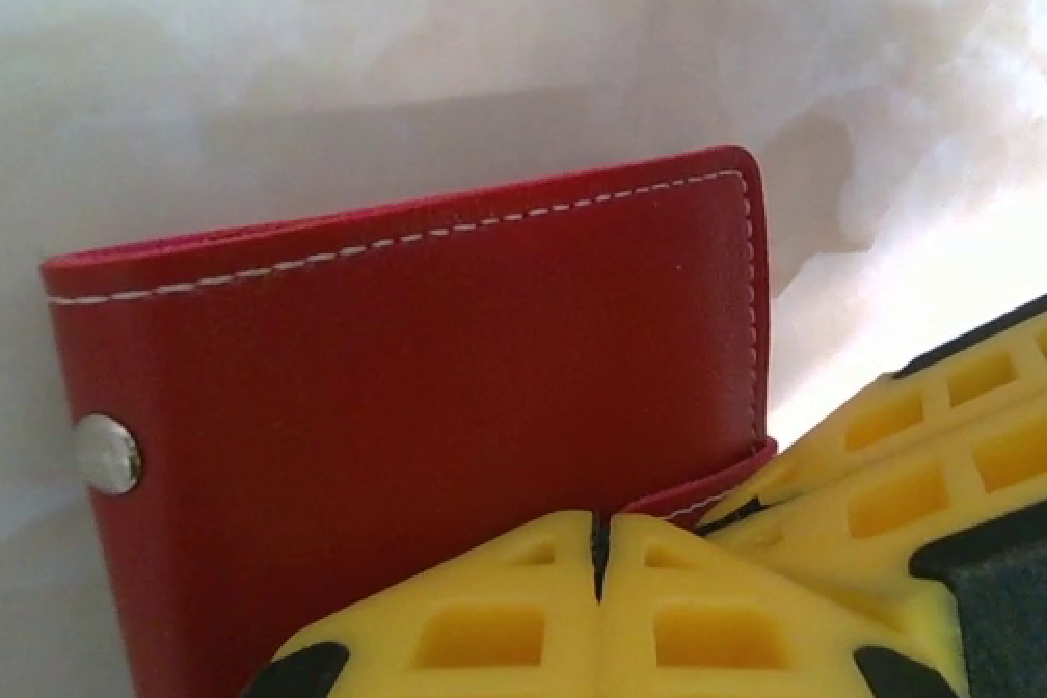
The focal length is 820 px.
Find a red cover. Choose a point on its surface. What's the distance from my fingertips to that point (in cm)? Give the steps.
Where the fingertips would meet: at (602, 558), depth ≈ 9.4 cm
Red cover: at (356, 393), depth ≈ 7.5 cm
Ahead = object depth − fingertip depth = 7.5 − 9.4 = -1.9 cm
Right of the fingertips ≈ -2.3 cm
Down from the fingertips ≈ -2.2 cm
Total distance = √(ahead² + right² + down²) = √((-1.9)² + (-2.3)² + (-2.2)²) = 3.7 cm
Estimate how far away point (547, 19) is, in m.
0.101
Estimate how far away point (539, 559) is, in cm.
8.1
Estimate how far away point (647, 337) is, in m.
0.096
